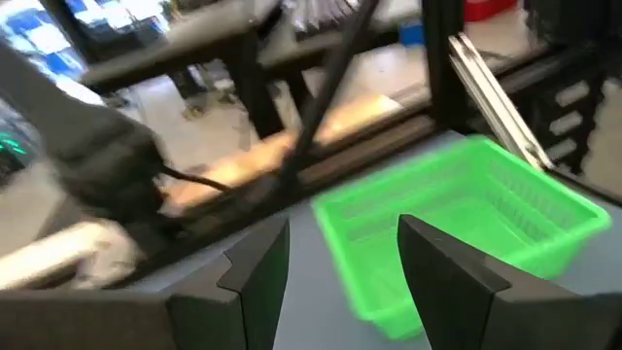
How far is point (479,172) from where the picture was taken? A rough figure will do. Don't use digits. Twenty-seven centimetres
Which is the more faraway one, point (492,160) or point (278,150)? Point (278,150)
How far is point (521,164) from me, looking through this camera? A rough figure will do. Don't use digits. Twenty-two centimetres
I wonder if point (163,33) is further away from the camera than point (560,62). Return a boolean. True
